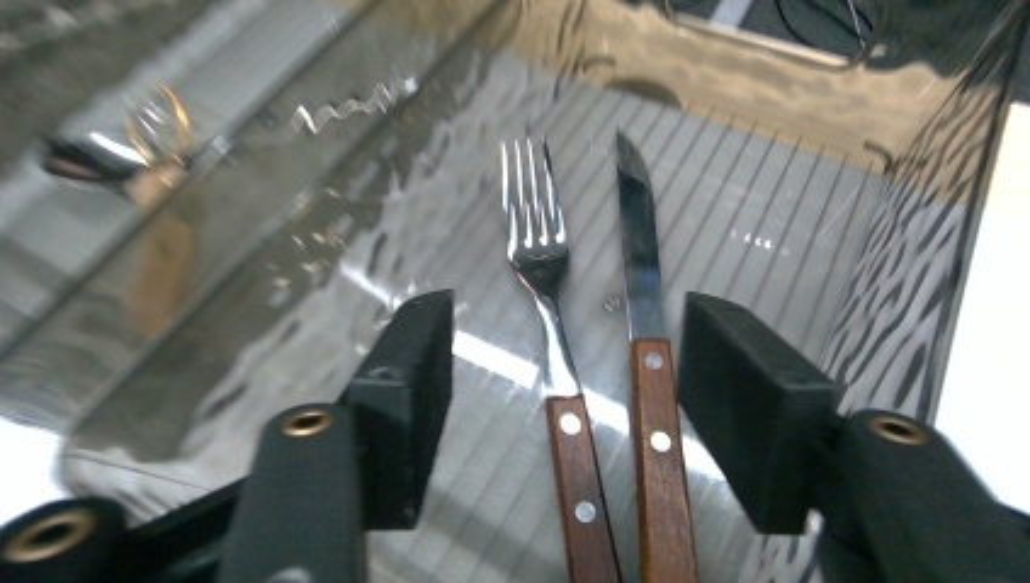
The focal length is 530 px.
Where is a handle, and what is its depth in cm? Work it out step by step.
Position in the image: (591, 559)
Endpoints: (559, 494), (600, 486)
Size in pixels = √((600 - 559)² + (494 - 486)²) = 42 px
Actual size ≈ 1.3 cm
Distance = focal length × actual size / size in pixels = 530 × 1.3 / 42 = 16.4 cm
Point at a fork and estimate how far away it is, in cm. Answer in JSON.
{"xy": [538, 236], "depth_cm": 21.7}
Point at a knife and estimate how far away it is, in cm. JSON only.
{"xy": [664, 504], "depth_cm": 16.0}
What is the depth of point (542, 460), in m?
0.177
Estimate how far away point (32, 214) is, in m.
0.243
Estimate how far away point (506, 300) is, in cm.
20.5
